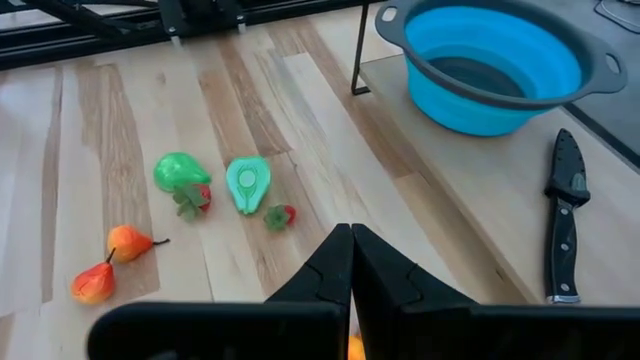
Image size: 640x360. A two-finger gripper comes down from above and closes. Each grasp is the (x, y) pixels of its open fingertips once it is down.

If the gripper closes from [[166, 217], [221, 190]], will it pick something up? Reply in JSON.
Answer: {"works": true}

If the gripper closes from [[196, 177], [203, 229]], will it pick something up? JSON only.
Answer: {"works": true}

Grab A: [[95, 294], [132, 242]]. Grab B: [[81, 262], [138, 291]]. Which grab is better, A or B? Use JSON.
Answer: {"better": "B", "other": "too_narrow"}

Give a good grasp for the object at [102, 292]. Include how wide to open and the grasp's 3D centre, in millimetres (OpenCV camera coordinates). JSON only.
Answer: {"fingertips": [[100, 259], [133, 275]], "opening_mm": 39, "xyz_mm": [-192, 80, 305]}

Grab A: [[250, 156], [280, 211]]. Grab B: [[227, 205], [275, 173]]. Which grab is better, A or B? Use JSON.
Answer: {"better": "B", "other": "blocked"}

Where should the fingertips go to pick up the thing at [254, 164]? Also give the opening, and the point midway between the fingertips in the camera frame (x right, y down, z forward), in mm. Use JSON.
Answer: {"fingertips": [[223, 200], [280, 177]], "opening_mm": 67, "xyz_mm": [-75, 6, 360]}

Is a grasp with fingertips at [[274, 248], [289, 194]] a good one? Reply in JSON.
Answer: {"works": true}

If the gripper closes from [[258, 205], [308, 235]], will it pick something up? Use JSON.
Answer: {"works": false, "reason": "blocked"}

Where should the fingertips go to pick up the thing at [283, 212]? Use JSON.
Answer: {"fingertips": [[277, 203], [283, 239]]}

